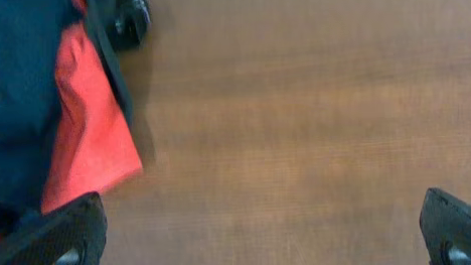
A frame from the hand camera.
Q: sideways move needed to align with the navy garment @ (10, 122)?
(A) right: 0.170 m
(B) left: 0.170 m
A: B
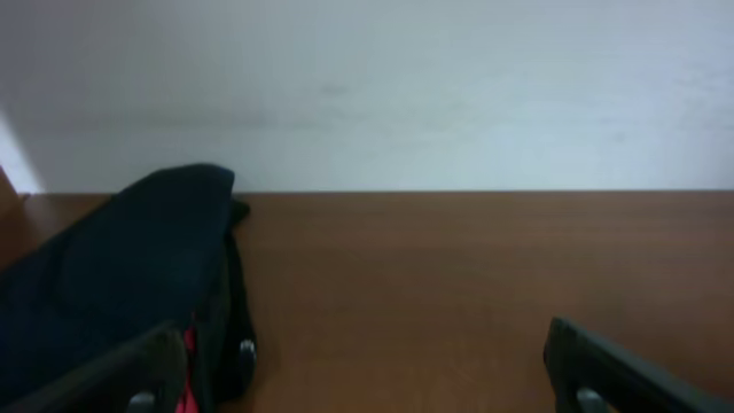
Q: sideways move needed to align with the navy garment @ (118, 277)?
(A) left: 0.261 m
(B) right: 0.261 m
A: A
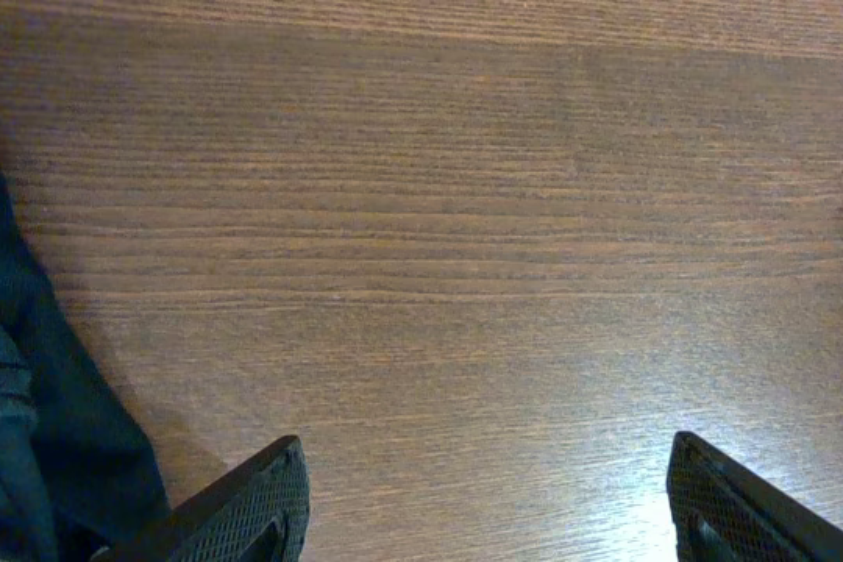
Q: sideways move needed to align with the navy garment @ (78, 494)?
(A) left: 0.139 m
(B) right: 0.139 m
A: A
